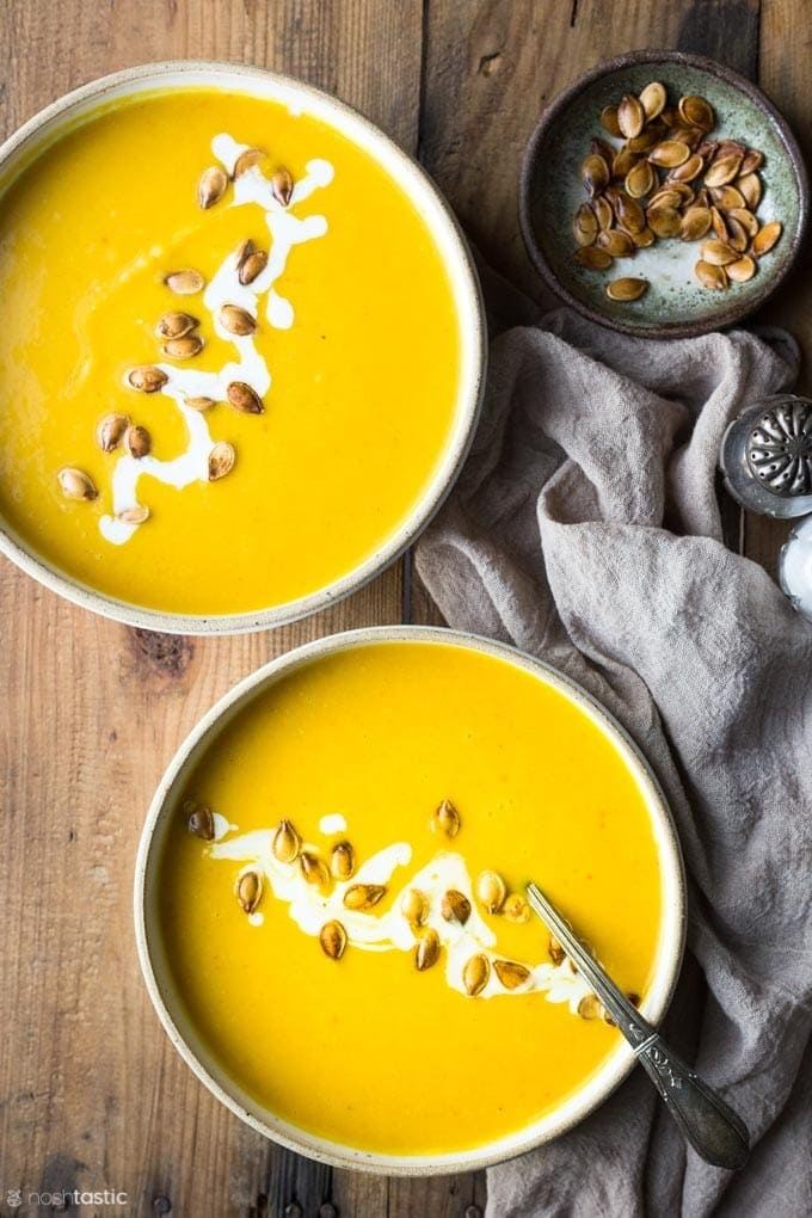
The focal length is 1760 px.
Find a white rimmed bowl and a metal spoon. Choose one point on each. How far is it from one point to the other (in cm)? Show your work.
White rimmed bowl: pixel (228, 1084), depth ≈ 57.0 cm
Metal spoon: pixel (657, 1057), depth ≈ 54.4 cm
Difference across the image ≈ 13.6 cm
Depth difference = 57.0 − 54.4 = 2.6 cm
Total distance = √(difference across the image² + depth difference²) = √(13.6² + 2.6²) = 13.8 cm
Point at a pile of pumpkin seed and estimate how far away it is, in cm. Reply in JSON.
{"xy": [670, 192], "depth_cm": 59.8}
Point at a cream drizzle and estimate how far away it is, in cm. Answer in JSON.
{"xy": [245, 346], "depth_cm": 55.3}
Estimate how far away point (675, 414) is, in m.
0.60
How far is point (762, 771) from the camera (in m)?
0.59
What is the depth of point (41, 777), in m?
0.62
